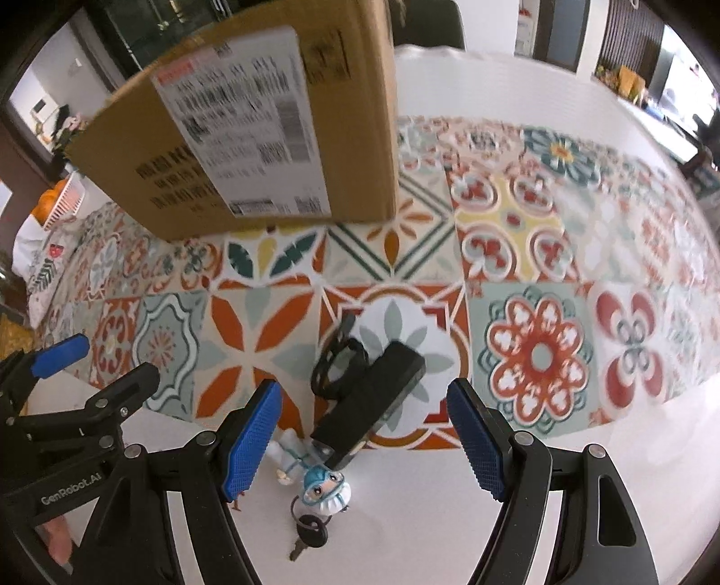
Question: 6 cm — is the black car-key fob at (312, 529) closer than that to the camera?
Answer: No.

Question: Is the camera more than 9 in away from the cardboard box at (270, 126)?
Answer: No.

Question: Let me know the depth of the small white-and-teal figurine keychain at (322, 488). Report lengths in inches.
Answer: Approx. 4.5 in.

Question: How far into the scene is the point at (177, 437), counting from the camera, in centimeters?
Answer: Approx. 15.7 cm.

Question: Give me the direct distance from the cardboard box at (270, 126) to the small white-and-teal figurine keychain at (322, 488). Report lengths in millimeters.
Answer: Approx. 181 mm.

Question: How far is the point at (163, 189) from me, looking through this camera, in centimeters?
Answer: Approx. 14.8 cm.

